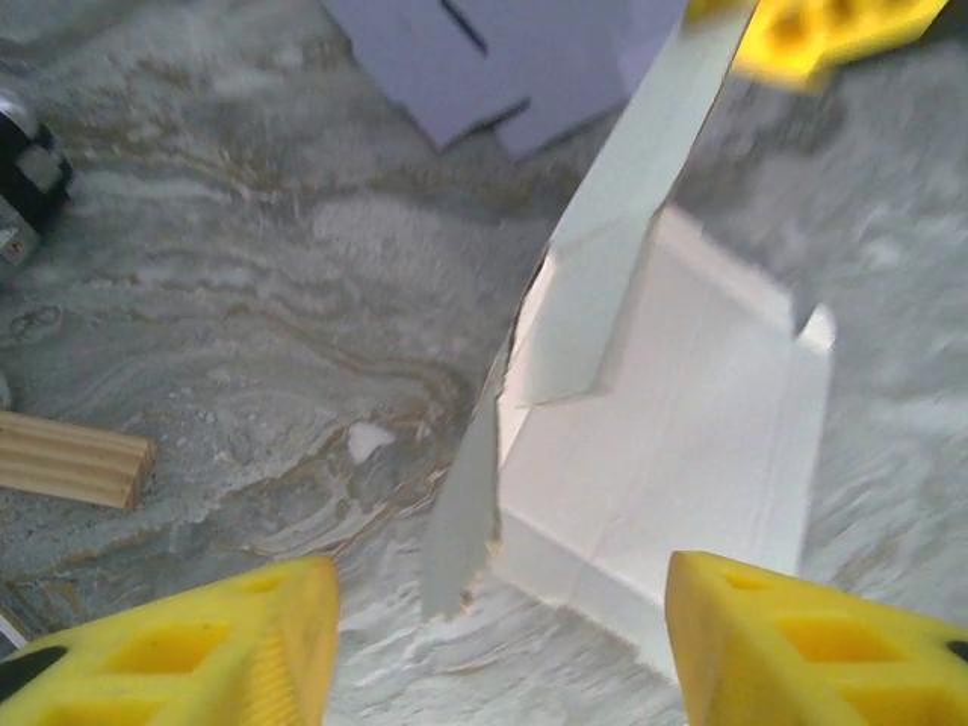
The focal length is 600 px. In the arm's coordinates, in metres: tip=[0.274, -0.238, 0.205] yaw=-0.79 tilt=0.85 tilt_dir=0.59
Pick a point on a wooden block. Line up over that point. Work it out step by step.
Wooden block: at (49, 457)
Spot straight below the gripper: (407, 596)
Offset right in the image: about -0.151 m
Offset up in the image: about 0.051 m
Image right, in the arm's axes = (cos(yaw), sin(yaw)) = (cos(-0.79), sin(-0.79)) = (0.704, -0.710)
Image up, in the arm's axes = (-sin(yaw), cos(yaw)) = (0.710, 0.704)
Move = offset right * image right + offset up * image up = -0.151 * (0.704, -0.710) + 0.051 * (0.710, 0.704) = (-0.070, 0.143) m
Target = tip + move = (0.274, -0.238) + (-0.070, 0.143) = (0.204, -0.095) m
Distance to move = sqrt((-0.070)^2 + 0.143^2) = 0.159 m
Lined up to begin with (within 0.02 m)? 0.159 >= 0.02, so no
